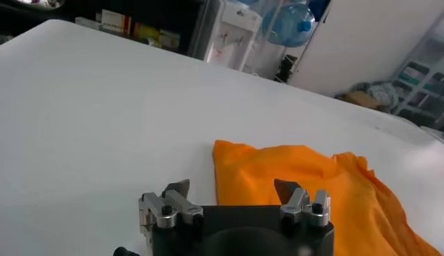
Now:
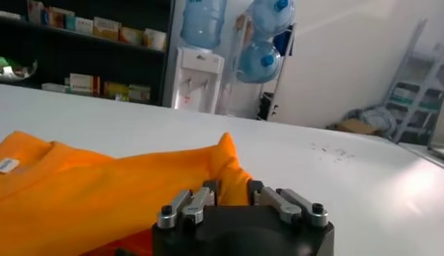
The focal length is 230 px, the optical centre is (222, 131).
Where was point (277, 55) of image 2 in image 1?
[312, 19]
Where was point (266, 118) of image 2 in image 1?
[286, 80]
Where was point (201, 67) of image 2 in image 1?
[239, 24]
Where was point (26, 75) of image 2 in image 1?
[57, 5]
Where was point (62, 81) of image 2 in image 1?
[93, 17]
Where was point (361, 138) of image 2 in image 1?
[393, 119]
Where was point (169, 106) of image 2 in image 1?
[201, 58]
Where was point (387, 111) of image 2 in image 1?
[393, 88]
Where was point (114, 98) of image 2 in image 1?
[146, 42]
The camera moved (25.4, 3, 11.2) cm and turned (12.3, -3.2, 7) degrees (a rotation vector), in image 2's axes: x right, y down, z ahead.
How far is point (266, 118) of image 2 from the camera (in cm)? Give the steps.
Match in image 1: (286, 80)
Lens distortion: small
Corrected for the turn = (286, 80) rotated by (-12.3, 3.2, -7) degrees = (294, 122)
Disparity in x = 294 - 266 = 28 px
Pixels from centre = 294 - 222 = 72 px
Depth = (focal length × move right - pixels from centre × move ahead) / disparity = (230 × 25.4 - 72 × 11.2) / 28 = (5842 - 806.4) / 28 = 5035.6 / 28 = 179.8 cm
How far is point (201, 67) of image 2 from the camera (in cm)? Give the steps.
Match in image 1: (239, 24)
Lens distortion: small
Corrected for the turn = (239, 24) rotated by (-12.3, 3.2, -7) degrees = (241, 77)
Disparity in x = 241 - 201 = 40 px
Pixels from centre = 241 - 222 = 19 px
Depth = (focal length × move right - pixels from centre × move ahead) / disparity = (230 × 25.4 - 19 × 11.2) / 40 = (5842 - 212.8) / 40 = 5629.2 / 40 = 140.7 cm
